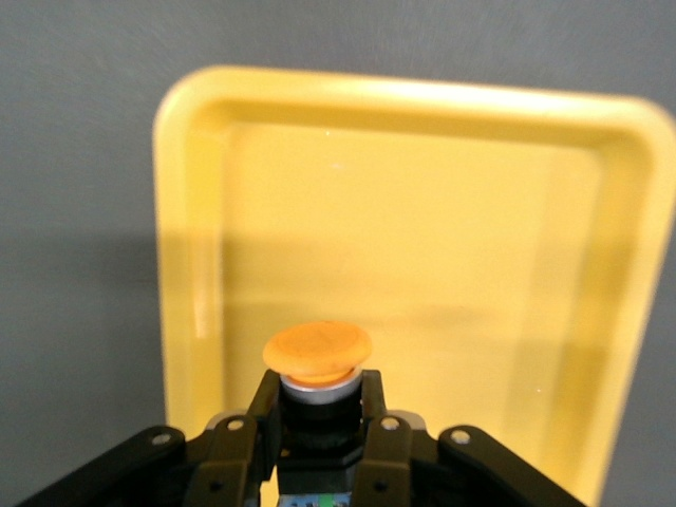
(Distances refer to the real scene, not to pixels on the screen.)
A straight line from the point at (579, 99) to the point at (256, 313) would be 8.4 in long.
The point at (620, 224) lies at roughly 8.9 in from the camera.
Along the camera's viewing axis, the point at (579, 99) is 8.0 in out.
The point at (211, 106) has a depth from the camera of 7.9 in.
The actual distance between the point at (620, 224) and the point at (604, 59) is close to 3.6 in.
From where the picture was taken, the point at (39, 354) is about 10.4 in away.
